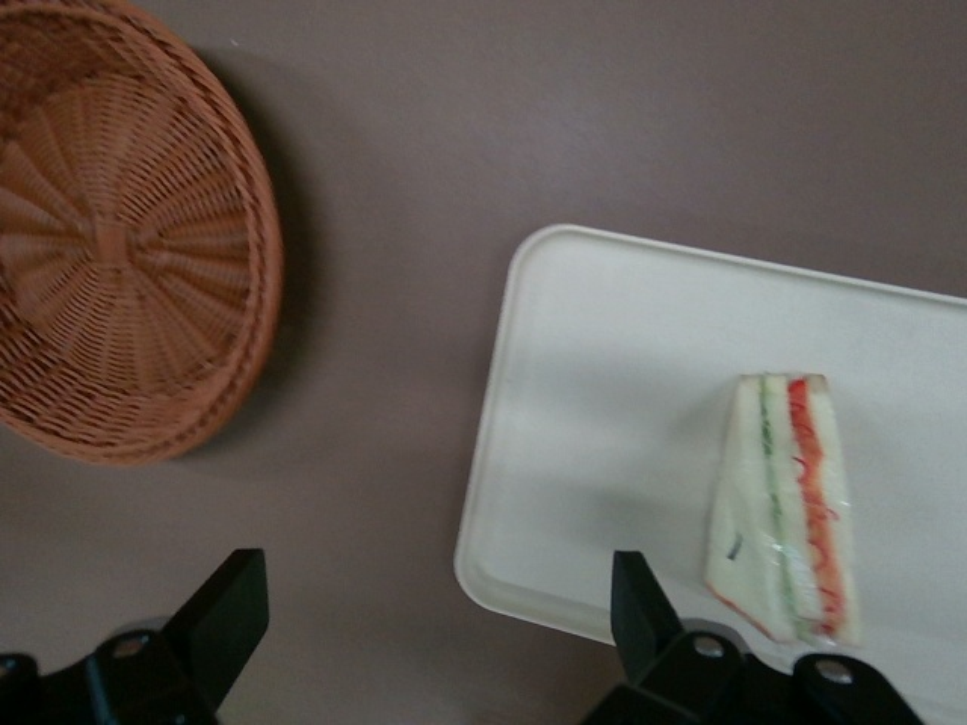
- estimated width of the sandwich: 8.2 centimeters.
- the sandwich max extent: 14.6 centimeters.
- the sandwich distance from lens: 30.6 centimeters.
